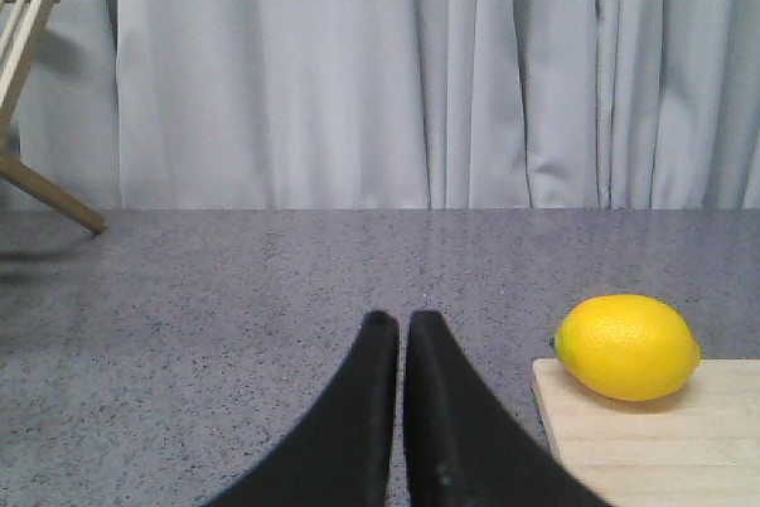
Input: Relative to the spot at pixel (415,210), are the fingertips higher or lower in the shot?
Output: lower
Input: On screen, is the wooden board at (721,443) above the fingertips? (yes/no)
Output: no
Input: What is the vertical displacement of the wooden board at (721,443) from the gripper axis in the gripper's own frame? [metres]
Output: down by 0.208
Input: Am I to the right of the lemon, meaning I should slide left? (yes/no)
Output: no
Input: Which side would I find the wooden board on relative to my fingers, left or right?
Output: right
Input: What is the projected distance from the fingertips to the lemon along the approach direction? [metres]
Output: 0.225
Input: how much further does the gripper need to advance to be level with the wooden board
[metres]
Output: 0.197
